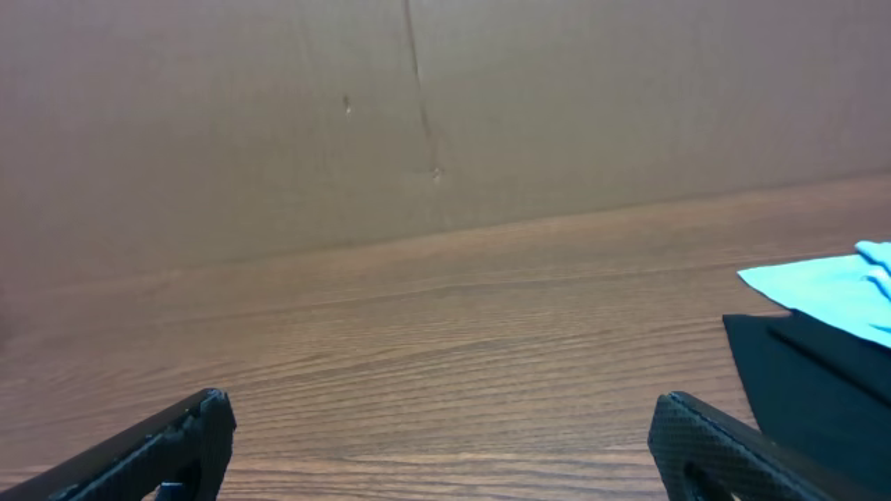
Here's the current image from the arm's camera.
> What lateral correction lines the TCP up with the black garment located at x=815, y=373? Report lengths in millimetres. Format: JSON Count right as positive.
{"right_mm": 249}
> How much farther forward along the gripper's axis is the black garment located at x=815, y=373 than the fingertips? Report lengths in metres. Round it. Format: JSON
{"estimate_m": 0.17}
